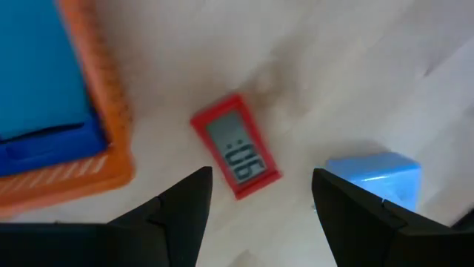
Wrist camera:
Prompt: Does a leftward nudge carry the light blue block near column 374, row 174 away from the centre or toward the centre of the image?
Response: Toward the centre

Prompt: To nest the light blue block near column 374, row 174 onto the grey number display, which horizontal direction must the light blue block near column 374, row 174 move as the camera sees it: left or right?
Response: Left

